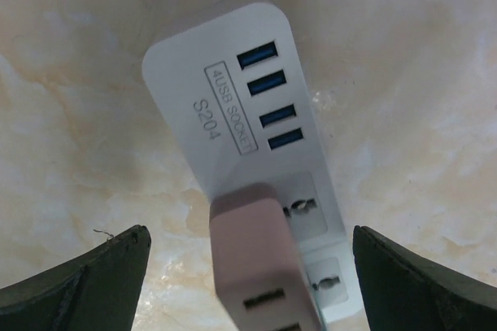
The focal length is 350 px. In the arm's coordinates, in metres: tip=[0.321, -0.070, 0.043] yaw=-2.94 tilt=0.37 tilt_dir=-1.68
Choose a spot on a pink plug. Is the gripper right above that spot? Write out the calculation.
Pink plug: pixel (261, 268)
Where the gripper would land: (249, 232)
Error right in the picture ~ -0.002 m
Error up in the picture ~ 0.021 m, after correcting for the viewing angle (in raw pixels, the point is below the landing spot)
Picture right, in the arm's axes = (cos(yaw), sin(yaw)) = (cos(-2.94), sin(-2.94)) = (-0.980, -0.200)
Picture up, in the arm's axes = (-sin(yaw), cos(yaw)) = (0.200, -0.980)
Move = error right * picture right + error up * picture up = -0.002 * (-0.980, -0.200) + 0.021 * (0.200, -0.980) = (0.006, -0.020) m
Target = tip + move = (0.321, -0.070) + (0.006, -0.020) = (0.327, -0.090) m
Length of the move = sqrt(0.006**2 + (-0.020)**2) = 0.021 m
Lined up (within 0.02 m)? 0.021 >= 0.02, so no
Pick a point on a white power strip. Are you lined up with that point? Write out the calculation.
White power strip: pixel (241, 122)
Where the gripper would land: (249, 232)
Error right in the picture ~ -0.003 m
Error up in the picture ~ 0.050 m
Picture right, in the arm's axes = (cos(yaw), sin(yaw)) = (cos(-2.94), sin(-2.94)) = (-0.980, -0.200)
Picture up, in the arm's axes = (-sin(yaw), cos(yaw)) = (0.200, -0.980)
Move = error right * picture right + error up * picture up = -0.003 * (-0.980, -0.200) + 0.050 * (0.200, -0.980) = (0.013, -0.048) m
Target = tip + move = (0.321, -0.070) + (0.013, -0.048) = (0.334, -0.118) m
Length of the move = sqrt(0.013**2 + (-0.048)**2) = 0.050 m
Lined up (within 0.02 m)? 0.050 >= 0.02, so no
